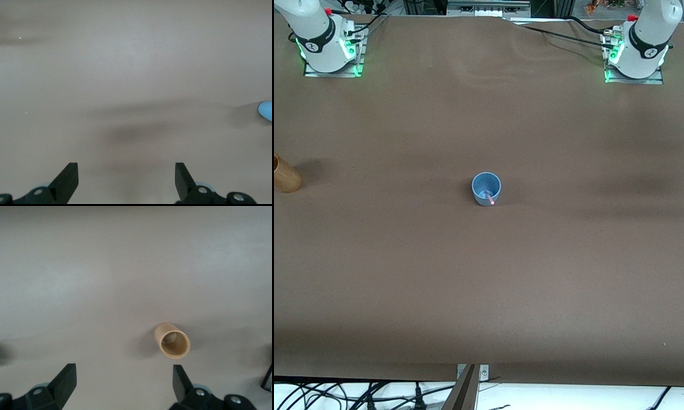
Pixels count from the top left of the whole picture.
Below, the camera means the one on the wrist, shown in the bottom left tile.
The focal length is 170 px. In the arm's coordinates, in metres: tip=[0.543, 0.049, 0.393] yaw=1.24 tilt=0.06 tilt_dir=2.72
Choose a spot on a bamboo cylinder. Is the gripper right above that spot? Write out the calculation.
Bamboo cylinder: pixel (172, 340)
Where the gripper would land: (132, 319)
Error right in the image ≈ 0.133 m
Error up in the image ≈ -0.071 m
Image right, in the arm's axes = (cos(yaw), sin(yaw)) = (cos(1.24), sin(1.24)) = (0.325, 0.946)
Image up, in the arm's axes = (-sin(yaw), cos(yaw)) = (-0.946, 0.325)
Move = error right × image right + error up × image up = 0.133 × (0.325, 0.946) + (-0.071) × (-0.946, 0.325) = (0.110, 0.103) m
Target = tip + move = (0.543, 0.049) + (0.110, 0.103) = (0.653, 0.152) m
Length of the move = √(0.110² + 0.103²) = 0.151 m
Lined up (within 0.02 m)? 0.151 ≥ 0.02, so no
